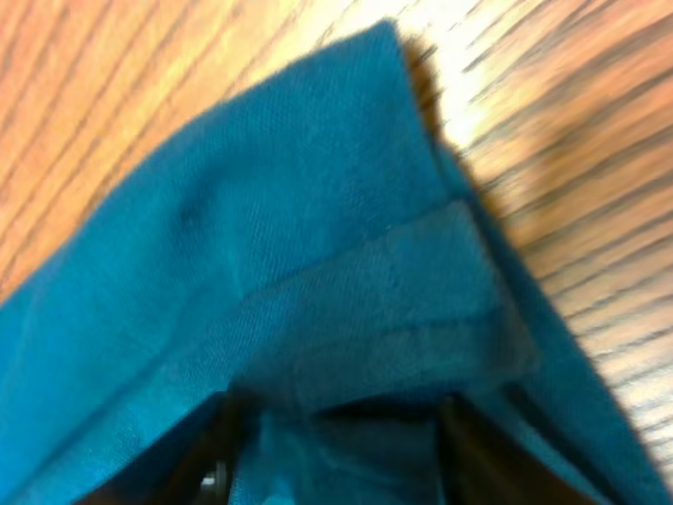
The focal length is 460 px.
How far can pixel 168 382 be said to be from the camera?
0.389ft

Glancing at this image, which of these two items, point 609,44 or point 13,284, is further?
point 13,284

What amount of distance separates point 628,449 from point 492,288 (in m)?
0.058

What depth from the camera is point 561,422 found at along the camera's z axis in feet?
0.340

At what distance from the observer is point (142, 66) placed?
127 mm

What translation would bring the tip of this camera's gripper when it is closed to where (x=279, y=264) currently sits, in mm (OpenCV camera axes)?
(-12, -32, 7)

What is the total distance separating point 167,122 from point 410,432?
4.08 inches

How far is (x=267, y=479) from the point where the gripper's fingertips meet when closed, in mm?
20

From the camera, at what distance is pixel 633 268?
0.331 feet

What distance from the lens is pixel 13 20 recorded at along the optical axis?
13.7cm

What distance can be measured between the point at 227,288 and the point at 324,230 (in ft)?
0.099

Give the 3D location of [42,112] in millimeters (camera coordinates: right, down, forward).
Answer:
(-93, -44, 142)

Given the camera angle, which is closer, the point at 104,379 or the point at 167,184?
the point at 167,184

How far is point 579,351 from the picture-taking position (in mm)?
108

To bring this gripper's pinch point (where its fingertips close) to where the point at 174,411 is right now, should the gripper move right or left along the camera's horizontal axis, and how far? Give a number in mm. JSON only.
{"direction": "left", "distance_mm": 42}

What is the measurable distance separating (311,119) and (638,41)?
6.7 centimetres

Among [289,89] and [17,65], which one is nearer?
[289,89]

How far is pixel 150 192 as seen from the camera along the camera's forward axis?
10.8 centimetres

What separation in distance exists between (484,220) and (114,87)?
0.362 ft

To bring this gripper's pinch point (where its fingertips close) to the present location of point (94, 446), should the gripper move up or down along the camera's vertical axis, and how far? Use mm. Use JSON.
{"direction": "down", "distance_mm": 26}

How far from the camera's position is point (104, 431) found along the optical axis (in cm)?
13.7

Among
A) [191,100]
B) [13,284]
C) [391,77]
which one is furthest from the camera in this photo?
[13,284]

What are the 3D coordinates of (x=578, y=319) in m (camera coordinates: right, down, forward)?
(0.057, 0.016, 0.107)

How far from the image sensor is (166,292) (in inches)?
4.62

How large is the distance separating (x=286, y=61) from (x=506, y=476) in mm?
101

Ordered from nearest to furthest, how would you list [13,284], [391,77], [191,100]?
[391,77] → [191,100] → [13,284]

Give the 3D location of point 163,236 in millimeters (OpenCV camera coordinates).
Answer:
(-42, -4, 110)
